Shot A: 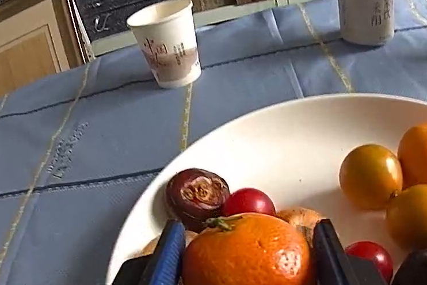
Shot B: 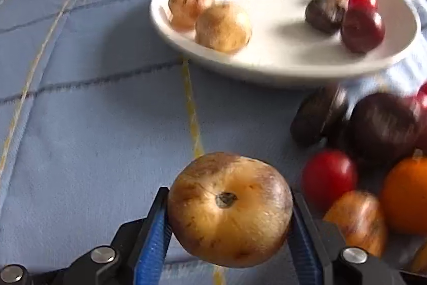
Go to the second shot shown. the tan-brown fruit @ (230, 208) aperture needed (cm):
4
